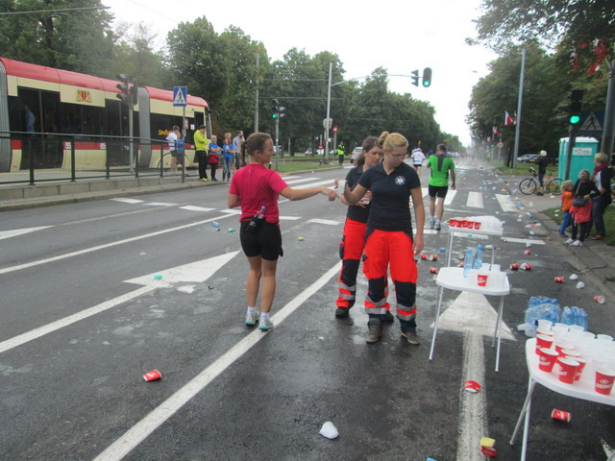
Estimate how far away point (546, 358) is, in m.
2.691
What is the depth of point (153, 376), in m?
3.627
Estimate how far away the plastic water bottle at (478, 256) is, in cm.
501.6
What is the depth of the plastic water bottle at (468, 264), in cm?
540.0
